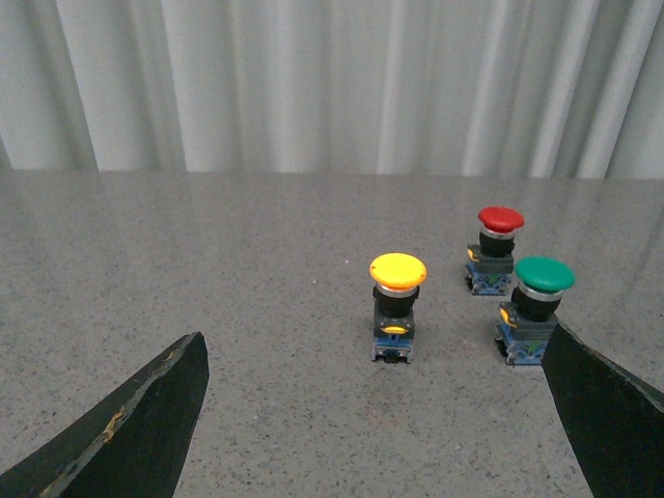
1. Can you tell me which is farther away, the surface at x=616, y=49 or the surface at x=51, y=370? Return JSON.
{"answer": "surface at x=616, y=49"}
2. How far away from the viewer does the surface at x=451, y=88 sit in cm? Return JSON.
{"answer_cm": 63.1}
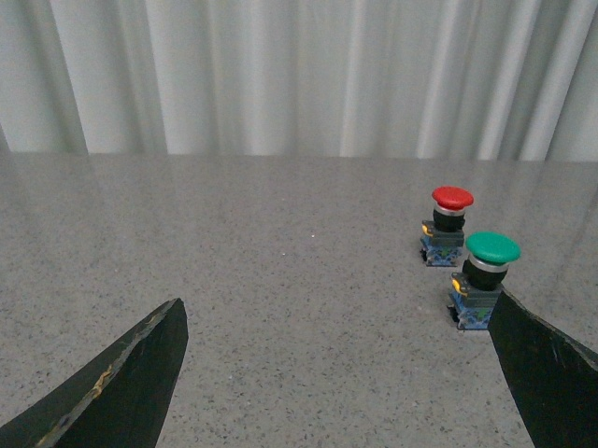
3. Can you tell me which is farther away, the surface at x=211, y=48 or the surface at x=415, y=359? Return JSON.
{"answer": "surface at x=211, y=48"}
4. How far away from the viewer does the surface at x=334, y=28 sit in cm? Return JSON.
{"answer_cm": 58.8}
